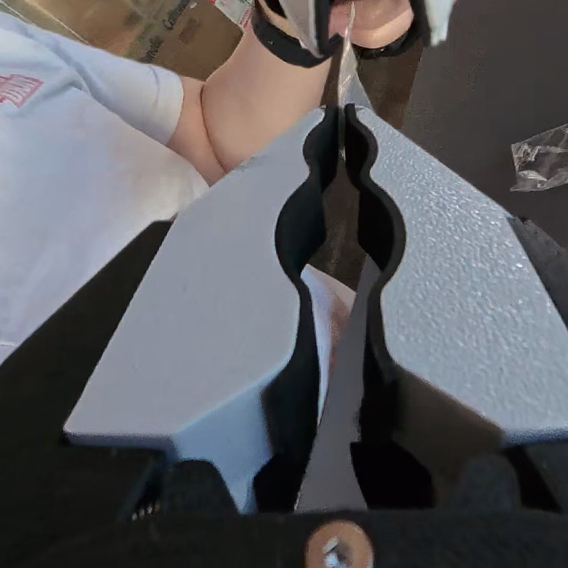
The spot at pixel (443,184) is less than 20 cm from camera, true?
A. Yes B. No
A
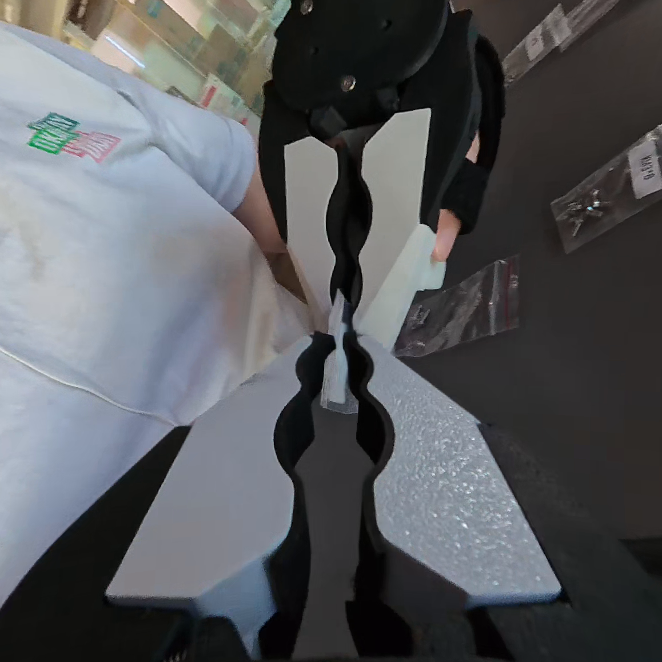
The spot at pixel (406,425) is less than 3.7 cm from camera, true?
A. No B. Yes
A
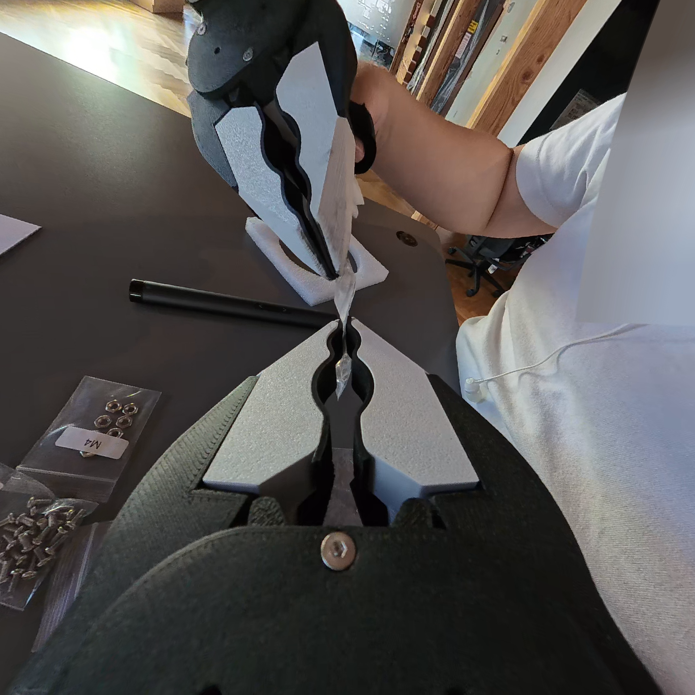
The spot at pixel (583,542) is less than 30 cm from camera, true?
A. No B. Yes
B
